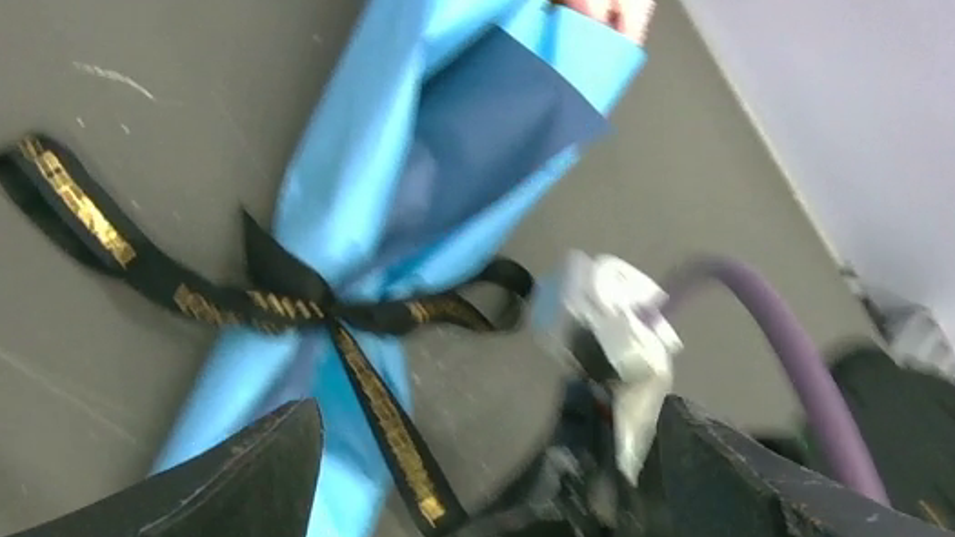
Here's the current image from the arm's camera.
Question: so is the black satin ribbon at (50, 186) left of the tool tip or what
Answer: yes

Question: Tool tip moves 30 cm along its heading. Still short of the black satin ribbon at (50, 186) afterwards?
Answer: no

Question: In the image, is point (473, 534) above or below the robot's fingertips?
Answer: below

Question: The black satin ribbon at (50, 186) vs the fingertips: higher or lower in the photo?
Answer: higher

